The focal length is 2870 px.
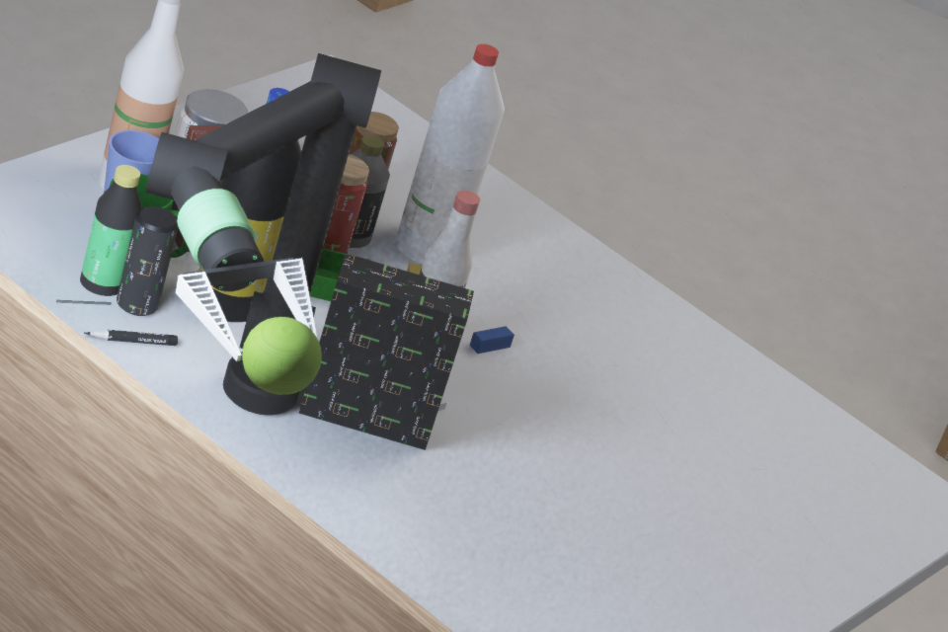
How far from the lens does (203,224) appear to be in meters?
3.083

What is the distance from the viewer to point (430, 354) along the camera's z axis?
11.154ft

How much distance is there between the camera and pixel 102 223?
11.509ft

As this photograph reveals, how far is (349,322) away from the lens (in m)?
3.390

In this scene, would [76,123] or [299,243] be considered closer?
[299,243]

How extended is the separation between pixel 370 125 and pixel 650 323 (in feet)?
1.498

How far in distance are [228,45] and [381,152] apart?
6.135 feet

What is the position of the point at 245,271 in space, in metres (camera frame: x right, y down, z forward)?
(-0.245, -0.048, 3.073)

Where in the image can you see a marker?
[136, 337]

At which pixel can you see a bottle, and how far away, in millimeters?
(112,233), 3509 millimeters

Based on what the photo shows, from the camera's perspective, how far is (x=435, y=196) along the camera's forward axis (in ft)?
12.316

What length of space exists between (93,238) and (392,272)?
0.393 m

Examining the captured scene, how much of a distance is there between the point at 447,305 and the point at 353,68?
302 millimetres

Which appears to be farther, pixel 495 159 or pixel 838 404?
pixel 495 159

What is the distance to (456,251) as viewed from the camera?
354.9 centimetres

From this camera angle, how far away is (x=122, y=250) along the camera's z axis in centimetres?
352.8

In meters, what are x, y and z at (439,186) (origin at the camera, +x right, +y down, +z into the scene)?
(-0.044, -0.169, 3.745)

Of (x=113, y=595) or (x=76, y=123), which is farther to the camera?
(x=76, y=123)

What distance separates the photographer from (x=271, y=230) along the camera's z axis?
3521mm
